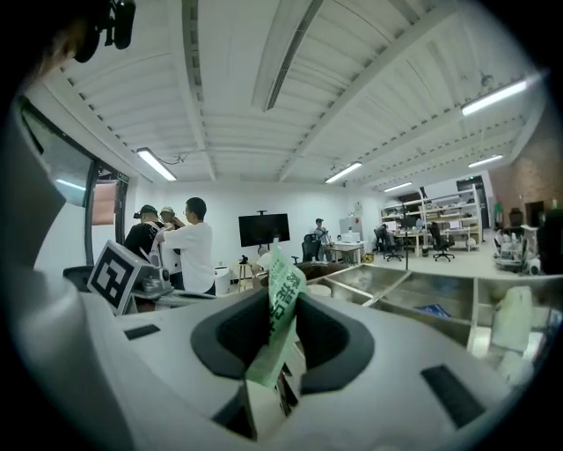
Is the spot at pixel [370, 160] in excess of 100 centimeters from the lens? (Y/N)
Y
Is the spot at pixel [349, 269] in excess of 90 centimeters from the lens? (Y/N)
N
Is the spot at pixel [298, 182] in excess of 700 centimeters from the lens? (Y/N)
N
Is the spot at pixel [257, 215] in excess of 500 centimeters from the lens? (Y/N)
N
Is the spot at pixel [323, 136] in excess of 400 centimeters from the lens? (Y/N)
N
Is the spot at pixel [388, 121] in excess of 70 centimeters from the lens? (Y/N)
Y
